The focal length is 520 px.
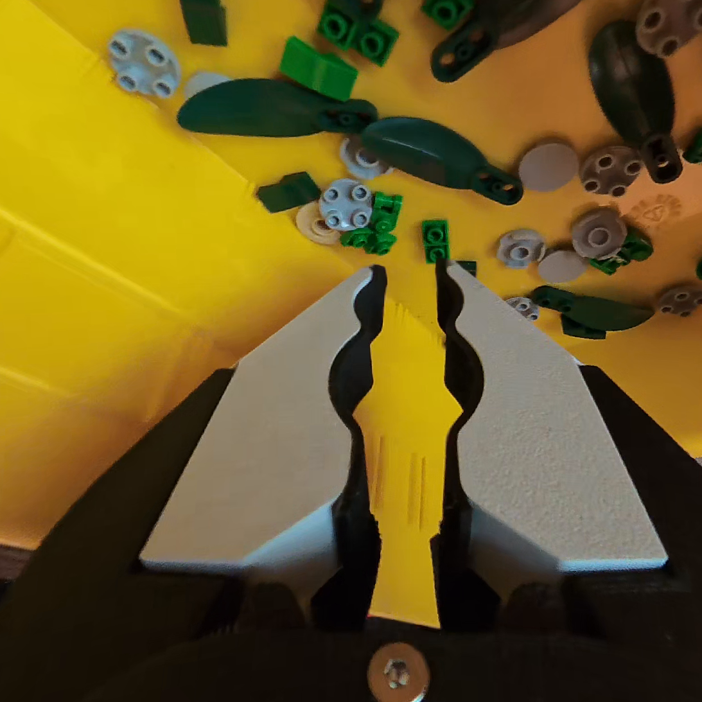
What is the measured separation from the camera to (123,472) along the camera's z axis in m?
0.08

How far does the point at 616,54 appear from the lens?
10.2 centimetres

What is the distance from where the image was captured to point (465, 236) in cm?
15.9

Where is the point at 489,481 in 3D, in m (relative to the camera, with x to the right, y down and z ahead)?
(0.020, 0.018, 0.073)

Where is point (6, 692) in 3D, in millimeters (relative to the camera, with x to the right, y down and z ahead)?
(-34, 34, 60)

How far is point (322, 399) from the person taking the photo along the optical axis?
0.09 m

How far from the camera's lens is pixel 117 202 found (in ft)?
0.41

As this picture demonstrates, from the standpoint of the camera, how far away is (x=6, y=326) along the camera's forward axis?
4.09 inches

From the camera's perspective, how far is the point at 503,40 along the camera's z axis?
104 mm

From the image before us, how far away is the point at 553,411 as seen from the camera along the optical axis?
83mm

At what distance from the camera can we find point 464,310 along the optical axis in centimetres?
10.9

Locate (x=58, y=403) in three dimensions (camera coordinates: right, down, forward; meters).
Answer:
(-0.054, 0.009, 0.108)
